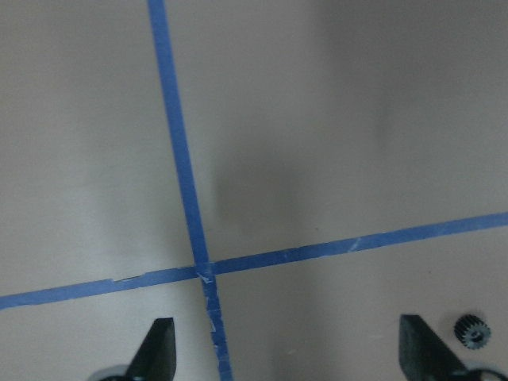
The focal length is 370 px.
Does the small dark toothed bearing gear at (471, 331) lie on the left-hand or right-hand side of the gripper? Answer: right
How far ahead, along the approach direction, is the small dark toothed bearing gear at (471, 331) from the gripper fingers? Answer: 0.10 m
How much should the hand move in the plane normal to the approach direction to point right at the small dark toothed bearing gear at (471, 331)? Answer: right by 0.14 m / down by 0.05 m
